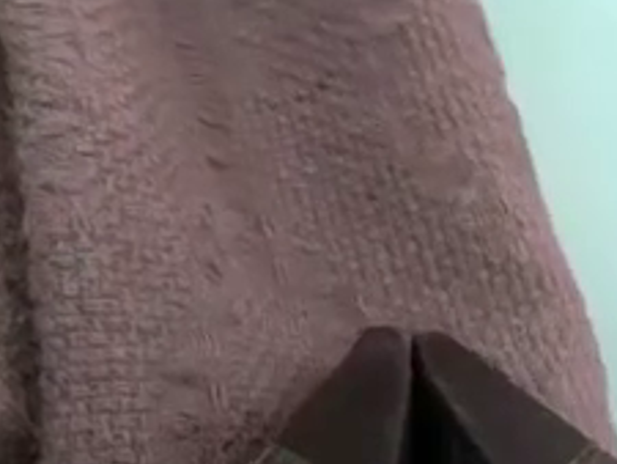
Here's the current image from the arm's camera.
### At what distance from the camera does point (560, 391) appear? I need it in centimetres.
About 11.7 cm.

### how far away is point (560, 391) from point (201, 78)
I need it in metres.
Approximately 0.070 m.

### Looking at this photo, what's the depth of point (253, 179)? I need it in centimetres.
13.1 cm or so.

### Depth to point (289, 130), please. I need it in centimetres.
Depth: 13.3 cm.

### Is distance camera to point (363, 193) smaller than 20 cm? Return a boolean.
true

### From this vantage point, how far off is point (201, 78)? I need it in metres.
Its depth is about 0.137 m.

